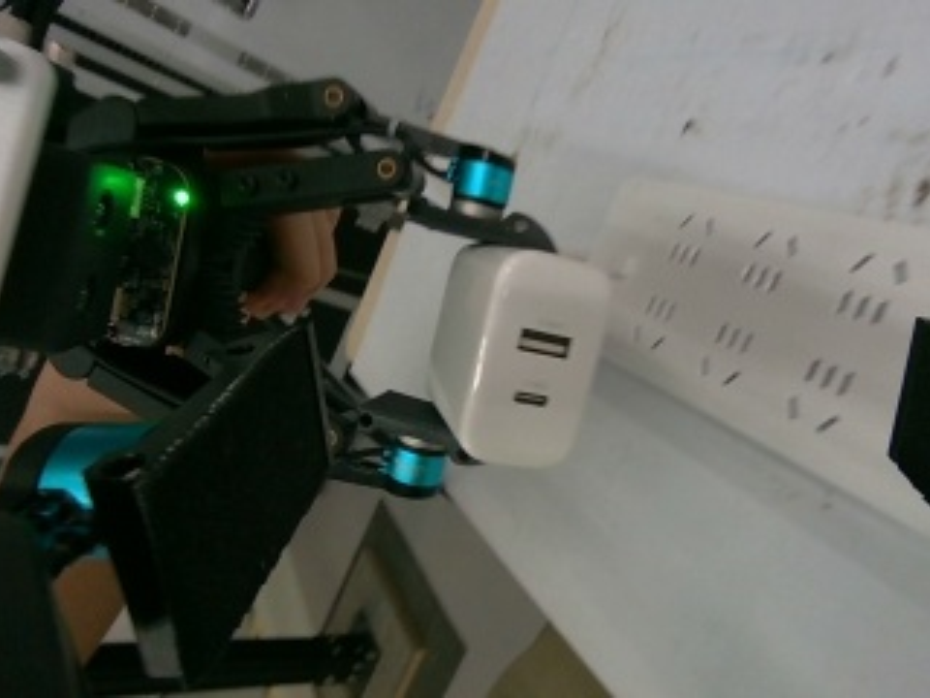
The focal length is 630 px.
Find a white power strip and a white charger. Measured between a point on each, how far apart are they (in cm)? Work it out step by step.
White power strip: pixel (774, 295), depth ~ 23.3 cm
White charger: pixel (527, 298), depth ~ 13.3 cm
Offset across the image ~ 8.9 cm
Depth offset = 23.3 - 13.3 = 10.0 cm
Total distance = sqrt(offset across the image**2 + depth offset**2) = sqrt(8.9**2 + 10.0**2) = 13.4 cm
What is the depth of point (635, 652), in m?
0.272
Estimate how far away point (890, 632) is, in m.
0.201
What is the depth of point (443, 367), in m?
0.160
